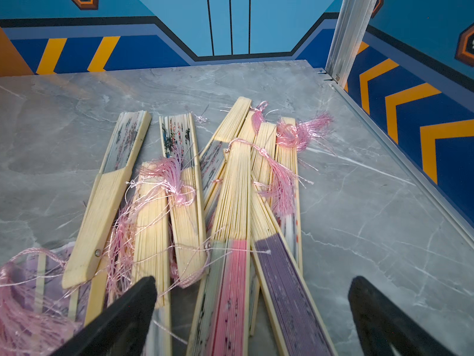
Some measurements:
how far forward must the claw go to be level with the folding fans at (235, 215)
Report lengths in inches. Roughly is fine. About 3 in.
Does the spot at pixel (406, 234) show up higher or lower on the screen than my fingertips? The spot at pixel (406, 234) is higher in the picture.
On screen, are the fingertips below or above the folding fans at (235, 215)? The fingertips appear below the folding fans at (235, 215) in the camera image.
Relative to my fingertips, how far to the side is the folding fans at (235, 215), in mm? It's 15 mm left.
